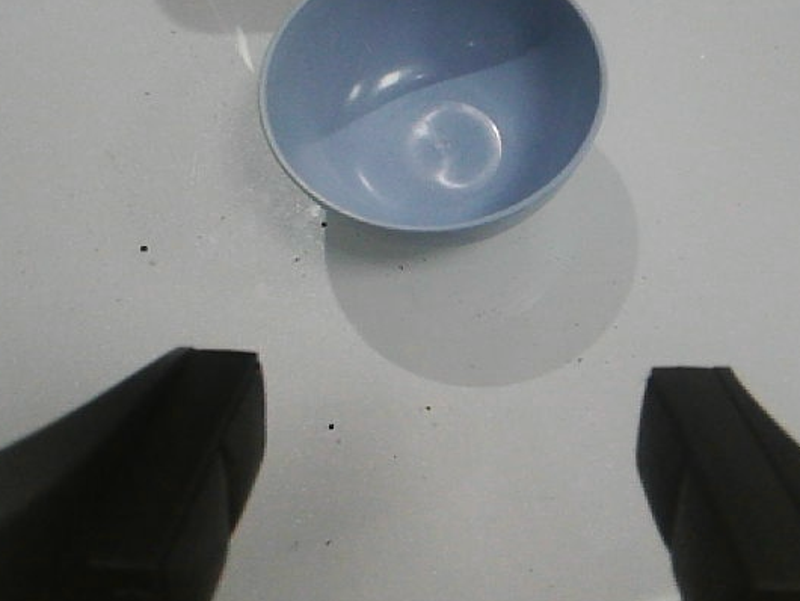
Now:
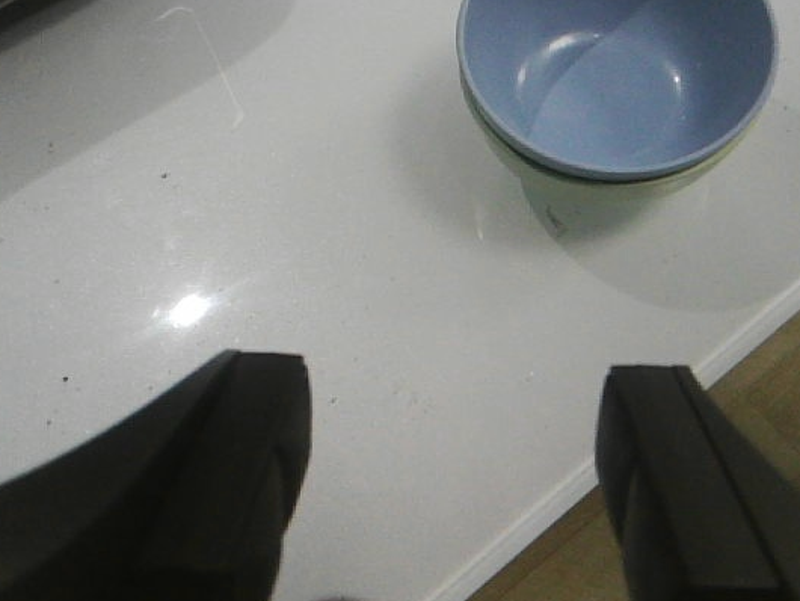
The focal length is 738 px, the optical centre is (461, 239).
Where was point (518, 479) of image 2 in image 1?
hidden
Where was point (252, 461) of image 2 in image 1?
on the gripper
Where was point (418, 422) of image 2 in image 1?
hidden
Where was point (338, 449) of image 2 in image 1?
[571, 411]
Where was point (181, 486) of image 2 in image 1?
on the gripper
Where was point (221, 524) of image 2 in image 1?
on the gripper
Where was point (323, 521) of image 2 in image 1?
[534, 477]
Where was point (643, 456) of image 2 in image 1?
on the gripper
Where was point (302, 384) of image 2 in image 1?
on the gripper
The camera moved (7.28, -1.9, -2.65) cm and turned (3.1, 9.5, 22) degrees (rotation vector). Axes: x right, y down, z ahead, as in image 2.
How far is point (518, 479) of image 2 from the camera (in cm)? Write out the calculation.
Same point in image 1: hidden, so can't triangulate
Depth by eye ≈ 30.4 cm
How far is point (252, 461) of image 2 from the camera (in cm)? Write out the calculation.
Same point in image 1: it moves with the camera, so can't triangulate
Depth by eye ≈ 8.9 cm
